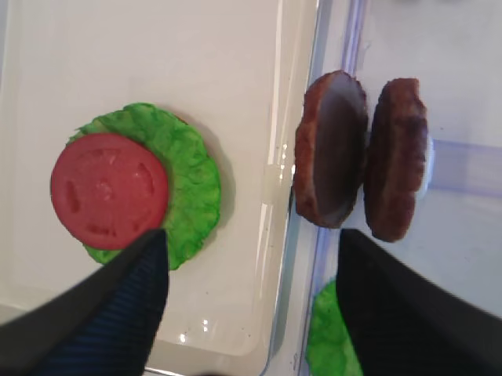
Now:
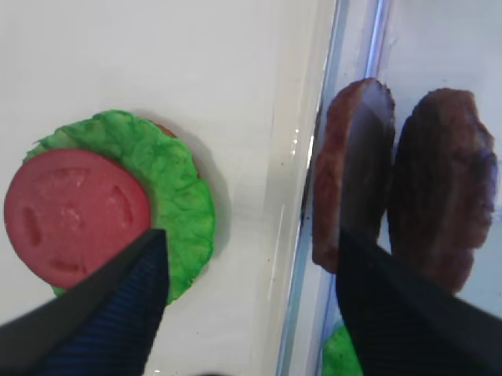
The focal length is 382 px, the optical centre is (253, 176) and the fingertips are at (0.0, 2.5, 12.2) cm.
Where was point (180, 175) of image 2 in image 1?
[193, 154]
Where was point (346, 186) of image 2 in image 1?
[318, 149]
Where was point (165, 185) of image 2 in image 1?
[181, 163]
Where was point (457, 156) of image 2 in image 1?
[398, 121]
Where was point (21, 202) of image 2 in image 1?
[64, 177]
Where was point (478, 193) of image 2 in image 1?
[413, 148]
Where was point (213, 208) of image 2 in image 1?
[220, 182]
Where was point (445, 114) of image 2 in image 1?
[394, 94]
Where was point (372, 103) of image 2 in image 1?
[341, 89]
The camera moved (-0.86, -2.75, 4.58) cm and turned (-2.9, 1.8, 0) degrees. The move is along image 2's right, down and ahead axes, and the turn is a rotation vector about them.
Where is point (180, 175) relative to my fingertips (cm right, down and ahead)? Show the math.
Match in image 1: (193, 154)
Lens distortion: small
With the camera's turn undone = (193, 154) rotated by (2.9, -1.8, 0) degrees = (180, 134)
Parallax in y = 134 − 175 = -41 px
Pixels from centre = 134 − 176 = -42 px
Depth = (focal length × move down − pixels from centre × move ahead) ÷ parallax = (382 × (-2.75) − (-42) × 4.58) ÷ (-41) = (-1050.5 − (-192.36)) ÷ (-41) = -858.14 ÷ (-41) = 20.9 cm
Right of the camera = (x − centre x) × depth ÷ focal length = (180 − 253) × 20.9 ÷ 382 = -4.0 cm
Down from the camera = (y − centre y) × depth ÷ focal length = (175 − 176) × 20.9 ÷ 382 = -0.1 cm
Offset = (right, down, depth) − fingertips = (-4.0, -0.1, 20.9) − (0.0, 2.5, 12.2) = (-4.0, -2.6, 8.7) cm
Between the fingers? no
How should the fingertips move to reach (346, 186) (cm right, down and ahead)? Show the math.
Match in image 1: (318, 149)
Lens distortion: small
With the camera's turn undone = (318, 149) rotated by (2.9, -1.8, 0) degrees = (306, 130)
Parallax in y = 130 − 186 = -56 px
Pixels from centre = 130 − 176 = -46 px
Depth = (focal length × move down − pixels from centre × move ahead) ÷ parallax = (382 × (-2.75) − (-46) × 4.58) ÷ (-56) = (-1050.5 − (-210.68)) ÷ (-56) = -839.82 ÷ (-56) = 15.0 cm
Right of the camera = (x − centre x) × depth ÷ focal length = (346 − 253) × 15.0 ÷ 382 = 3.7 cm
Down from the camera = (y − centre y) × depth ÷ focal length = (186 − 176) × 15.0 ÷ 382 = 0.4 cm
Offset = (right, down, depth) − fingertips = (3.7, 0.4, 15.0) − (0.0, 2.5, 12.2) = (3.7, -2.1, 2.8) cm
Between the fingers? no
